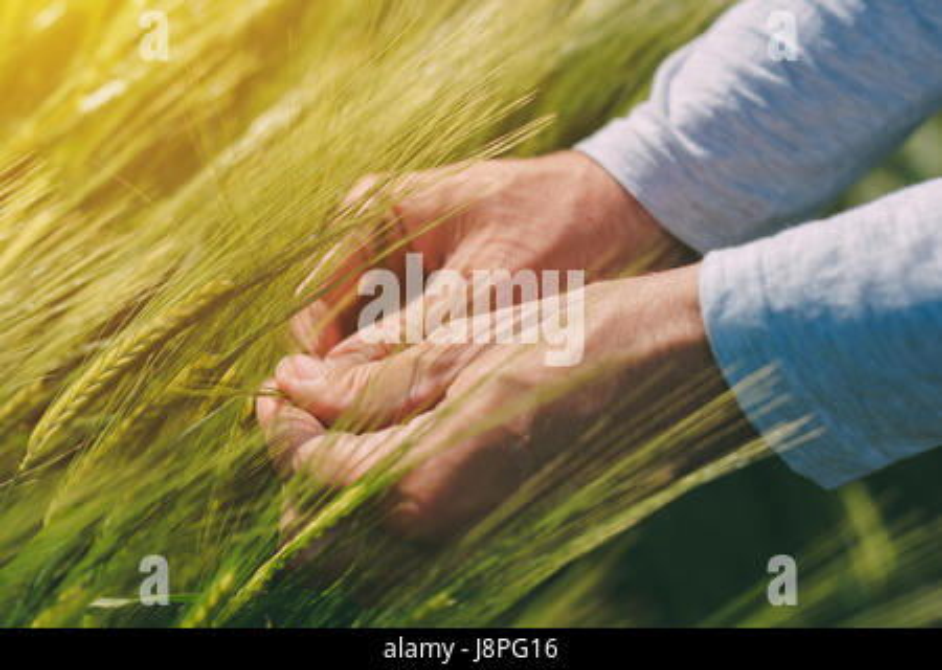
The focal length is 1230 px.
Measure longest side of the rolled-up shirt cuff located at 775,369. 10.7 cm
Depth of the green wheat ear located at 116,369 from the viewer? 43.3 cm
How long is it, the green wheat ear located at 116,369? 9.9 cm
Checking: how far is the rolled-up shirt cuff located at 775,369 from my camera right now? 49.1 cm
